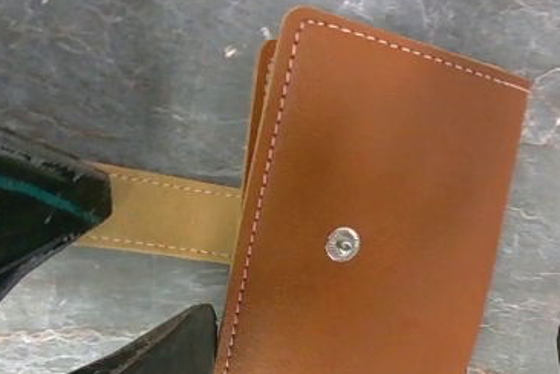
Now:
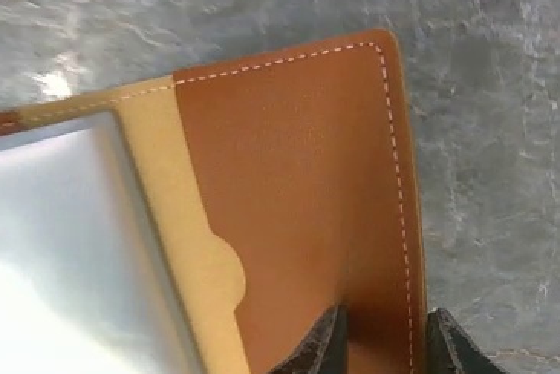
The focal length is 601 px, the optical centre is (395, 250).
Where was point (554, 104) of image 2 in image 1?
out of view
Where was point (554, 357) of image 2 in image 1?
out of view
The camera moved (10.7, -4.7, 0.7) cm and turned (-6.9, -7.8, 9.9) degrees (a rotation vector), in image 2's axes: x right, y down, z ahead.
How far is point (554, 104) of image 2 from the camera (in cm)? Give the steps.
In image 1: out of view, so can't triangulate
Depth by eye ≈ 17.7 cm
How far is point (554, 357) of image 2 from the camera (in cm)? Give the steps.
In image 1: out of view, so can't triangulate
Depth by eye ≈ 20.3 cm
